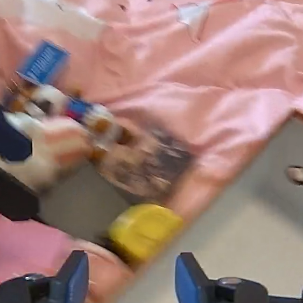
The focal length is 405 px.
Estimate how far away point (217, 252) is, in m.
0.361
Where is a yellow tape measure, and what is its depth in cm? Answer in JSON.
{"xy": [143, 231], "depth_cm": 31.2}
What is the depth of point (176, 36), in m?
0.515
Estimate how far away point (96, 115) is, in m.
0.384
